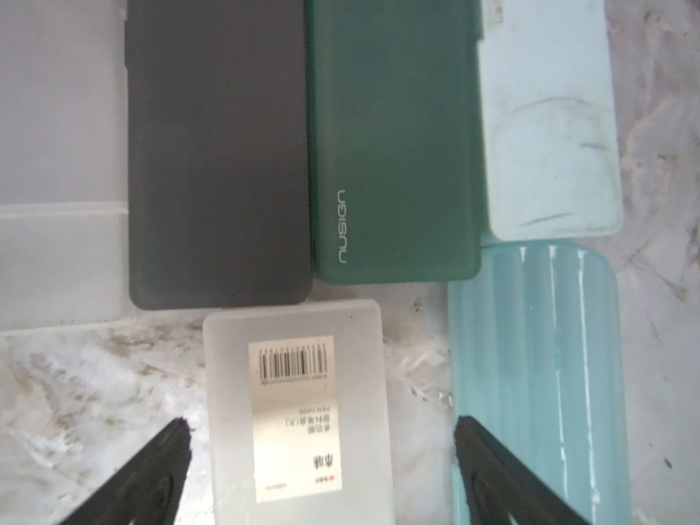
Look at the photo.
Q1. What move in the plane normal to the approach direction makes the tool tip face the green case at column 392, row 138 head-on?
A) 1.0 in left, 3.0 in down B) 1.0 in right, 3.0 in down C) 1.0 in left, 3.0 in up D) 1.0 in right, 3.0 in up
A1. D

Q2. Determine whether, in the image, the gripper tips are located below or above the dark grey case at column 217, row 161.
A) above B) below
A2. B

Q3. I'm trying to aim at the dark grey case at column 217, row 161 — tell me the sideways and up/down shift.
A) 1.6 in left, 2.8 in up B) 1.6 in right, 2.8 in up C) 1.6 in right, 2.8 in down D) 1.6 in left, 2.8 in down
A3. A

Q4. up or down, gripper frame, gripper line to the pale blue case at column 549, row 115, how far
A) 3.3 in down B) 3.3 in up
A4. B

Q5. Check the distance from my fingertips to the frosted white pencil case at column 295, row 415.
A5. 1.0 in

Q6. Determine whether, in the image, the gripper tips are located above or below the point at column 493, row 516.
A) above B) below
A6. A

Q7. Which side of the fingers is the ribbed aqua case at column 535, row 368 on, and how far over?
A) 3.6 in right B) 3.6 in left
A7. A

